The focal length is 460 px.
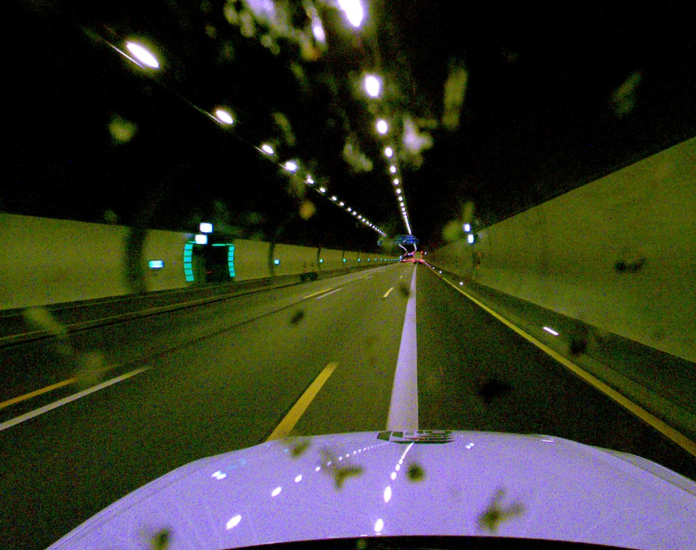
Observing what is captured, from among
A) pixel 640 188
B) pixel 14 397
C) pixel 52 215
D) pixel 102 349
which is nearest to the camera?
pixel 14 397

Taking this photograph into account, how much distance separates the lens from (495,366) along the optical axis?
6.35m

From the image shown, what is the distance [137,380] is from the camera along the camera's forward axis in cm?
636

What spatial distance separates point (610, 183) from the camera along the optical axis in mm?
8193

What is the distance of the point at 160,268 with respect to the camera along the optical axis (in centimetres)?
2480

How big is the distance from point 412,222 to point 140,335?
65.7 metres

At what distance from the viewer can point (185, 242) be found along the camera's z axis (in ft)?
88.7

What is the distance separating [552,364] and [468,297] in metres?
11.3

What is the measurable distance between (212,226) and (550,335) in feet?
80.8

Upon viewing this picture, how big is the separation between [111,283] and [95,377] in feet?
51.9

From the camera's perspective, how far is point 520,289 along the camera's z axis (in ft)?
51.2

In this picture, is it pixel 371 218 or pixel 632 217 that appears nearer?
pixel 632 217

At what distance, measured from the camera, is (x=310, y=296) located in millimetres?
19834

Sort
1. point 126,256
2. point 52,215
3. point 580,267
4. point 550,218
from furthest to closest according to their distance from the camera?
point 126,256 → point 52,215 → point 550,218 → point 580,267

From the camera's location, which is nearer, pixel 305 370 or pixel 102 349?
pixel 305 370

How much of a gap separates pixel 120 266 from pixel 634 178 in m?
20.7

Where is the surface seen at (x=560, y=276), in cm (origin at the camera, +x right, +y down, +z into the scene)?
(567, 3, 1159)

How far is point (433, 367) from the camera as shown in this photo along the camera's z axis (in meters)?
6.31

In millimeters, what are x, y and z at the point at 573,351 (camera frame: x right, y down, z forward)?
(3490, 1152, 6730)

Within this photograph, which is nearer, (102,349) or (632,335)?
(632,335)

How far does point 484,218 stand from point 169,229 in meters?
16.2

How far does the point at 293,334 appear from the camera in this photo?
956 centimetres

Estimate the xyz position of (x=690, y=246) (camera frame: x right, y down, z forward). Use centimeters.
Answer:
(485, -39, 592)
